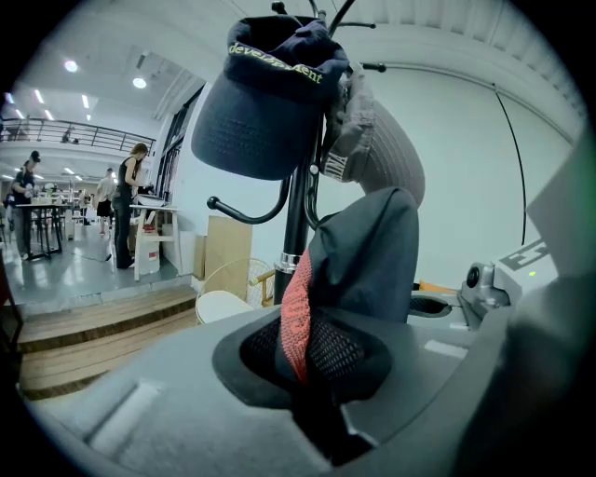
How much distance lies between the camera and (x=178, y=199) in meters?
1.686

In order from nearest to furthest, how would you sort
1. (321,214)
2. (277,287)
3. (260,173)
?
(260,173) → (277,287) → (321,214)

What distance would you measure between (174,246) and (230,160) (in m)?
1.735

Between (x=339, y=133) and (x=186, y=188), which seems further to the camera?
(x=186, y=188)

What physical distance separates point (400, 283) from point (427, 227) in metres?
0.941

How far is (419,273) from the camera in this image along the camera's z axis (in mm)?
687

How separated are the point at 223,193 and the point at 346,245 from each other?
1400mm

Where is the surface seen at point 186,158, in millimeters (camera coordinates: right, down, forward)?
(-1663, -1165, 1634)

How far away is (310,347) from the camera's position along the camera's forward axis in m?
0.080

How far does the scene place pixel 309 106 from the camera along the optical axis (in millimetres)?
104

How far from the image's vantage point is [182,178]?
1654mm

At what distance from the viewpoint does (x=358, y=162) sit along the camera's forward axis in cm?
14.3

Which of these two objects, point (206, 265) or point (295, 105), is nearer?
point (295, 105)

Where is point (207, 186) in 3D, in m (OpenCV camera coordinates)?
(-0.987, -0.541, 1.343)

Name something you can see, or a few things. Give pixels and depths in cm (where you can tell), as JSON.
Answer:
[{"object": "dark cloth", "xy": [369, 261], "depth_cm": 9.4}, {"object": "navy cap", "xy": [261, 102]}]

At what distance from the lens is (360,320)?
7.2 centimetres

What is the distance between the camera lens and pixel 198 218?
1.394m
